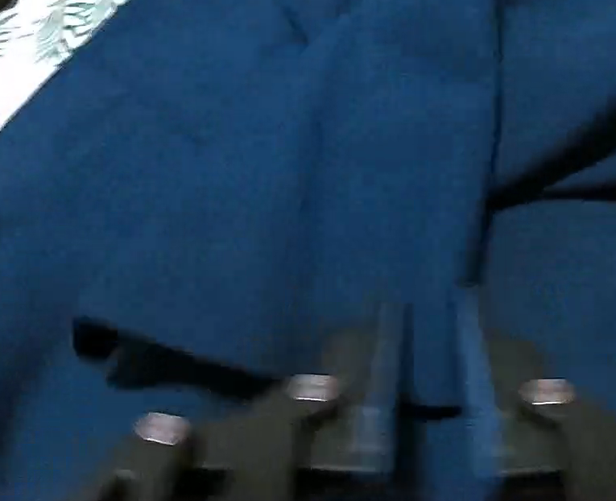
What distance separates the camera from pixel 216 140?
17.8cm

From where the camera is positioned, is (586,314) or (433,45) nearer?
(586,314)

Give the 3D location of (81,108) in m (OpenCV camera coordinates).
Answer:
(-0.115, -0.063, 0.220)

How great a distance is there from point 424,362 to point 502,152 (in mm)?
63

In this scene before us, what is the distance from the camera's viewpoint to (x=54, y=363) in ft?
0.54

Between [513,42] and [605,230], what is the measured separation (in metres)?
0.07

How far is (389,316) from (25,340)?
5.66 inches

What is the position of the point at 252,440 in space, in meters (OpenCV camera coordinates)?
(-0.010, 0.030, 0.073)

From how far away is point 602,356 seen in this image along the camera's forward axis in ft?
0.35

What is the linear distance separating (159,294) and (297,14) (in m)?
0.14

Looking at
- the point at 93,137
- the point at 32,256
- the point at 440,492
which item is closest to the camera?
the point at 440,492

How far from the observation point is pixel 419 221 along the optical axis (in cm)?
12.8

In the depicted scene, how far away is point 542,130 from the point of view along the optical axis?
0.407 ft

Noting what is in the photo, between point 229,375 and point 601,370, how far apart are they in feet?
0.32

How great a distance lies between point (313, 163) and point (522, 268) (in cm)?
6.8

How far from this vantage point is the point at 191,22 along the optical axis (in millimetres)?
224

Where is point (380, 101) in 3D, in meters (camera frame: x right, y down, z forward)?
(0.022, -0.046, 0.147)

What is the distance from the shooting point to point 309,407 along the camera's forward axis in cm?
8.0

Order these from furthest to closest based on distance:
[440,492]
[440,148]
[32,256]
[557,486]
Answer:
[32,256] → [440,148] → [440,492] → [557,486]

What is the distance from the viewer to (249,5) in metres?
0.22

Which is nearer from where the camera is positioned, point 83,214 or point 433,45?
point 433,45

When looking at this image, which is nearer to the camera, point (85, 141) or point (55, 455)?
point (55, 455)

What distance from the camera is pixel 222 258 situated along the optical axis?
5.34 inches
